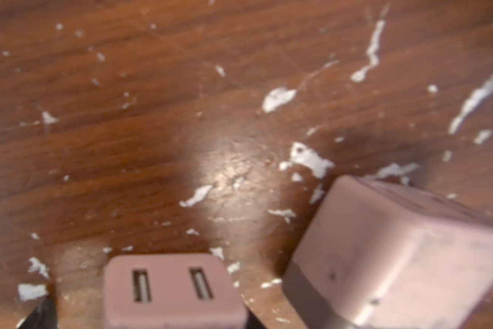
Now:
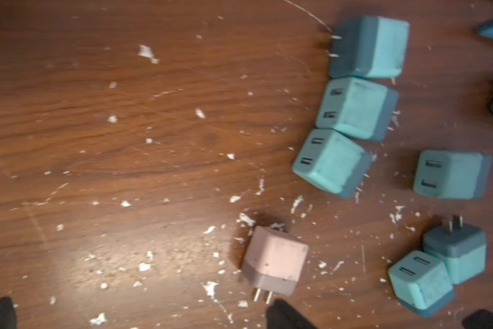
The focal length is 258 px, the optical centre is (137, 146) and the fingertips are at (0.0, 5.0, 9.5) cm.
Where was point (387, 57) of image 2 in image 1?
out of view
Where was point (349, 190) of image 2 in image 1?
out of view
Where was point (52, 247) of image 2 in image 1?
out of view
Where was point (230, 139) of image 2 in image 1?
out of view
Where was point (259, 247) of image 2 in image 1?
[351, 246]
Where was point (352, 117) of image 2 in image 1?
out of view
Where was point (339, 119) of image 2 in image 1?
out of view
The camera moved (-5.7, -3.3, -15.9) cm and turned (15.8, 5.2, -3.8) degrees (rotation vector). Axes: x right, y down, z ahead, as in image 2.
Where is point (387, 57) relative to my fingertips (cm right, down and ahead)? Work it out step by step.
In image 1: out of view, so can't triangulate
Estimated depth: about 20.6 cm
Right of the camera: about 20.0 cm
Down from the camera: about -6.8 cm
Offset = (right, down, depth) - fingertips = (20.0, -6.8, 20.6) - (0.0, 5.0, 9.5) = (20.0, -11.8, 11.1) cm
If I closed now, would that point be between the fingertips? no
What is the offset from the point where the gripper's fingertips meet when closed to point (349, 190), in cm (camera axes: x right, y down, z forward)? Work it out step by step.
In image 1: out of view, so can't triangulate
Estimated depth: about 22.1 cm
Right of the camera: about 18.2 cm
Down from the camera: about 3.4 cm
Offset = (right, down, depth) - fingertips = (18.2, 3.4, 22.1) - (0.0, 5.0, 9.5) = (18.2, -1.6, 12.6) cm
If I closed now, would that point be between the fingertips? no
